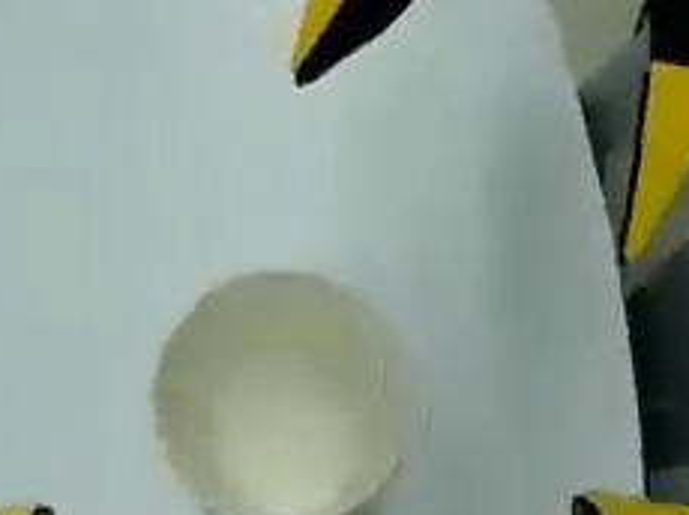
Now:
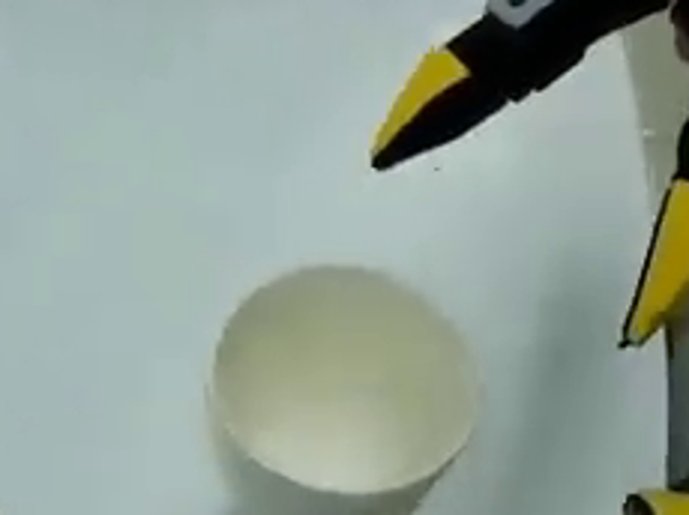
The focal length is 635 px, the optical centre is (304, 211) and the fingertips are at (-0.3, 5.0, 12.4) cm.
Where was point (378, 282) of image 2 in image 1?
[302, 282]
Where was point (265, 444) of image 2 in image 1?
[236, 486]
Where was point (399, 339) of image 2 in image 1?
[334, 343]
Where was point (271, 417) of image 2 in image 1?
[224, 456]
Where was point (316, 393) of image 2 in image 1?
[263, 423]
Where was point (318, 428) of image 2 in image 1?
[282, 454]
